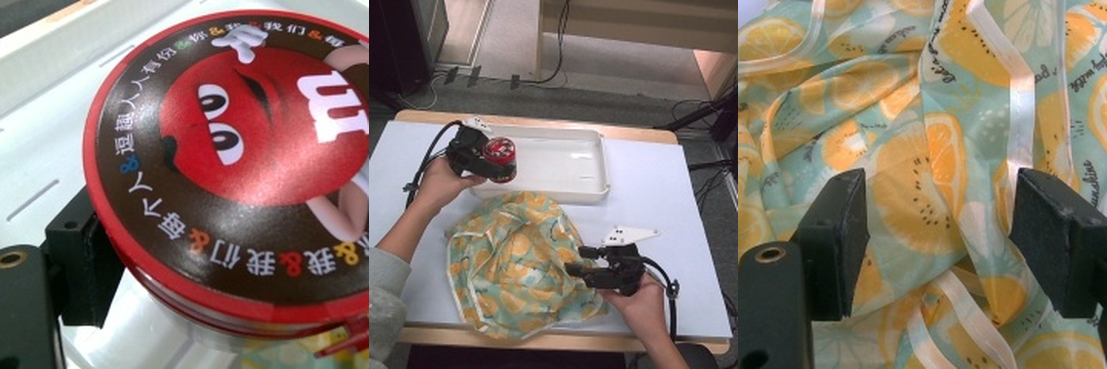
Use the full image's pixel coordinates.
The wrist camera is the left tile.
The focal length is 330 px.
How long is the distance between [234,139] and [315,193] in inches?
0.75

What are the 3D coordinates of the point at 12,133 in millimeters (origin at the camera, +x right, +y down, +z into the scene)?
(-110, -33, 225)

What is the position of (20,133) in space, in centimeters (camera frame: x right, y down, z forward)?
(-10.6, -3.3, 22.5)

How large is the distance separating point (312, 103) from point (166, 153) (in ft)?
0.11

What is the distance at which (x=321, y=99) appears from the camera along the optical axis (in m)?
0.07

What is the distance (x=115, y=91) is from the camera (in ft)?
0.25

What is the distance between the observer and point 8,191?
0.21 m

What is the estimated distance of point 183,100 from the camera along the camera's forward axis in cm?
7.2

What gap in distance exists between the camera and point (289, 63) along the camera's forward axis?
7.6cm

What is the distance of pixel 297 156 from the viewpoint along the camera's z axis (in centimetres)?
6.4

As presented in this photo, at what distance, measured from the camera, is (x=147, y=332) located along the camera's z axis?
0.17 metres

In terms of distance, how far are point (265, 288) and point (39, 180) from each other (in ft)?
0.61

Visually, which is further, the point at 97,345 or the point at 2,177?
the point at 2,177

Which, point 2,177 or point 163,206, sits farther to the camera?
point 2,177

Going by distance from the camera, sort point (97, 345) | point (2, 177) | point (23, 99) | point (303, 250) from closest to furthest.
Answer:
point (303, 250) → point (97, 345) → point (2, 177) → point (23, 99)

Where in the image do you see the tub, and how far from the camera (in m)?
(269, 154), 0.065 m

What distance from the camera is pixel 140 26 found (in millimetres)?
275
